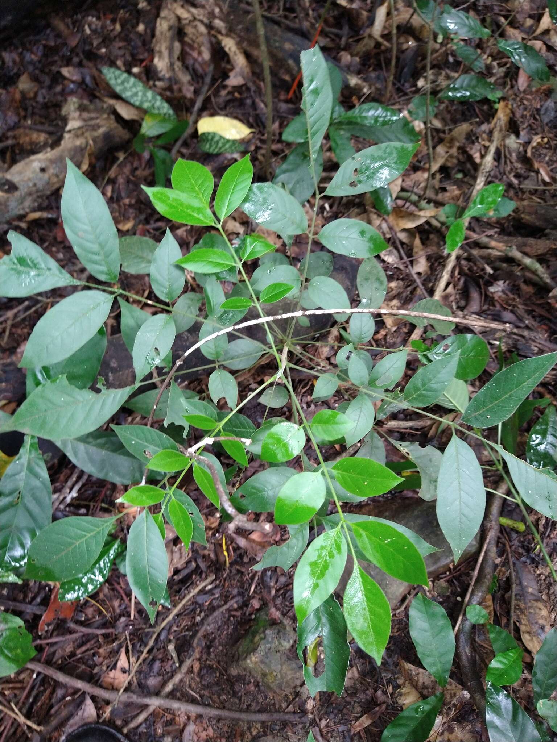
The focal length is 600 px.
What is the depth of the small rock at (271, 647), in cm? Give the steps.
Edges: (235, 648), (303, 679)
Actual span ~ 8.5 cm
Apparent span = sqrt((303 - 235)**2 + (679 - 648)**2) = 75 px
Depth = focal length * actual span / apparent span = 600 * 8.5 / 75 = 68.0 cm
